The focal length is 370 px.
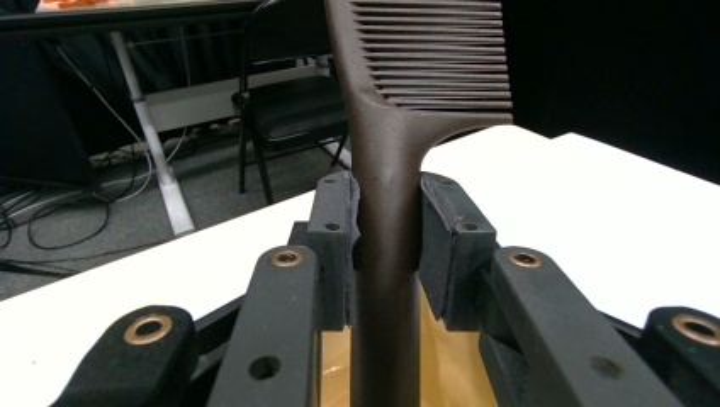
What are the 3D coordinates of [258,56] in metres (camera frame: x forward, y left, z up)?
(0.903, 0.249, 0.361)

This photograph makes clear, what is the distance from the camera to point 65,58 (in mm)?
1354

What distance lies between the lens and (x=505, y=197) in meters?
0.37

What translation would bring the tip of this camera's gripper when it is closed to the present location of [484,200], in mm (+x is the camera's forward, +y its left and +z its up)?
(259, -115, 5)

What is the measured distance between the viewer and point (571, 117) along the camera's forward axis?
1.13 meters

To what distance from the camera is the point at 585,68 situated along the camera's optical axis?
1050 millimetres

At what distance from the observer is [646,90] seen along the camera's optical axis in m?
0.92

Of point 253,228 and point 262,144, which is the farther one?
point 262,144

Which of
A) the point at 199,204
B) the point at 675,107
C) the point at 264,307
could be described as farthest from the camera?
the point at 199,204

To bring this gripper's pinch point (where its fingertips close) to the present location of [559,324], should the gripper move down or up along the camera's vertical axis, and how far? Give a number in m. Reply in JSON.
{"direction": "down", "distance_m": 0.017}

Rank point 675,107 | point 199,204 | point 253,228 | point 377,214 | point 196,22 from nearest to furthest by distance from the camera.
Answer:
point 377,214
point 253,228
point 196,22
point 675,107
point 199,204

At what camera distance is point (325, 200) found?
0.300 feet

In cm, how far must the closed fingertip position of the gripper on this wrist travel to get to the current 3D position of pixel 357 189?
1.6

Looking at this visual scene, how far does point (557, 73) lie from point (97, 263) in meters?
1.59

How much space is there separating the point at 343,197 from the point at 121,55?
139.9cm

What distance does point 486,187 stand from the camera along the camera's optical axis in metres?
0.39

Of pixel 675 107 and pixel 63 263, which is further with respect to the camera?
pixel 63 263

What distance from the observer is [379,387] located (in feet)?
0.33

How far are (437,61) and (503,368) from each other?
7.9cm

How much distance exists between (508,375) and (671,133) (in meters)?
1.11

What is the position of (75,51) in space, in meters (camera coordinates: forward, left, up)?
(1.369, 1.066, 0.570)

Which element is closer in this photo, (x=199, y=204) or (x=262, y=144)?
(x=262, y=144)

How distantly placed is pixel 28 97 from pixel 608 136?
5.656 ft

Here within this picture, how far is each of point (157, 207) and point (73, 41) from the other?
0.68m

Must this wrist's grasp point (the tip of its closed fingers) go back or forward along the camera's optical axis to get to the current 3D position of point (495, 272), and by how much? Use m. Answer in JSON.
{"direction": "back", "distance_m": 0.038}

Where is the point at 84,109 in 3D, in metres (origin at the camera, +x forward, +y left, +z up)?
(1.483, 1.121, 0.383)

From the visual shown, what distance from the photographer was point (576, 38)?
1.05m
